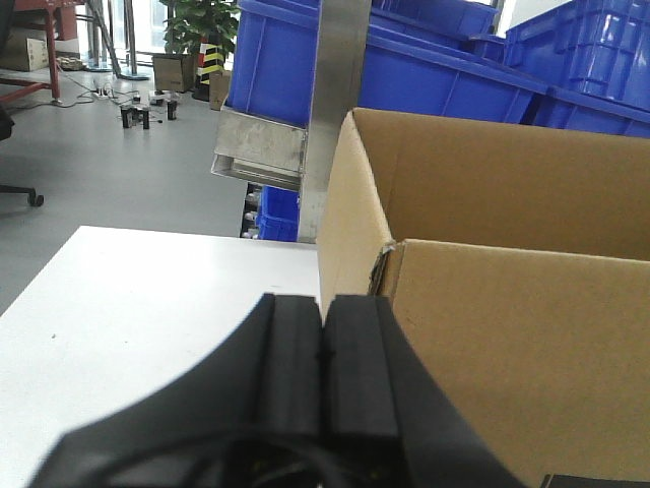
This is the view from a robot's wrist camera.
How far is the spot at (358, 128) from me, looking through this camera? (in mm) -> 479
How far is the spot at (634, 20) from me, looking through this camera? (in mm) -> 762
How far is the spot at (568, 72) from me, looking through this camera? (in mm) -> 814
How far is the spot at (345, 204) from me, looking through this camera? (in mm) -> 366
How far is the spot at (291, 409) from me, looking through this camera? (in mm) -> 76
